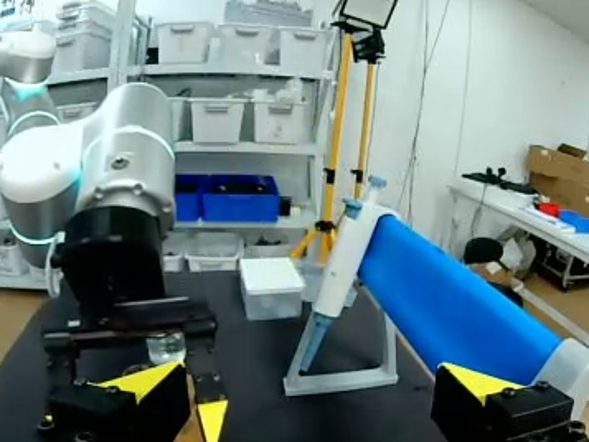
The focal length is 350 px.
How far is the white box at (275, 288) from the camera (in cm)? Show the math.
Real size ≈ 10.7 cm
Edges: (241, 290), (302, 287)
Size in the image = √((302 - 241)² + (290 - 287)²) = 61 px
Distance = focal length × real size / size in the image = 350 × 10.7 / 61 = 61.4 cm
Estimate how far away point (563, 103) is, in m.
2.738
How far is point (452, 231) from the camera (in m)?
2.861
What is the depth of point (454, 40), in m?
2.300
